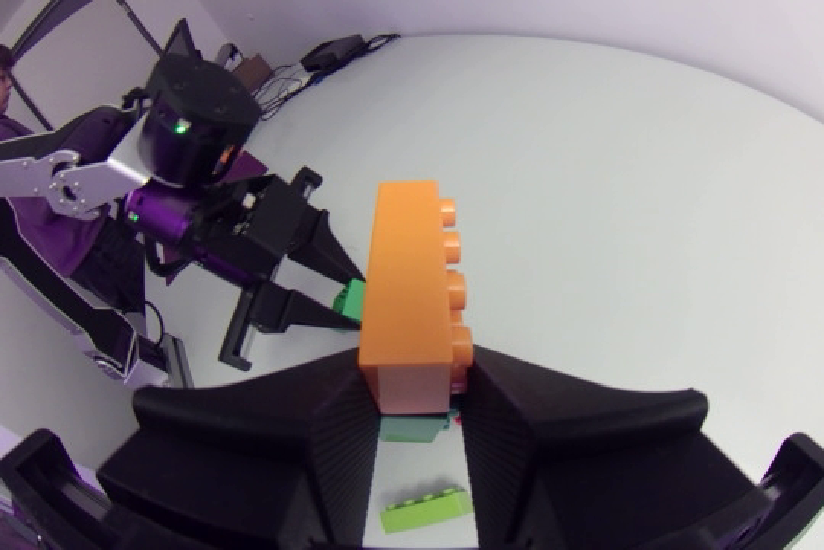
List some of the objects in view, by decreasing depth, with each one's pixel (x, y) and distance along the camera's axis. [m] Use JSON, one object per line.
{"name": "brown cardboard box", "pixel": [254, 71], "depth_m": 1.744}
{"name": "lime green toy brick", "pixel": [348, 303], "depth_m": 0.266}
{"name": "lime green toy brick", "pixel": [450, 503], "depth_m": 0.197}

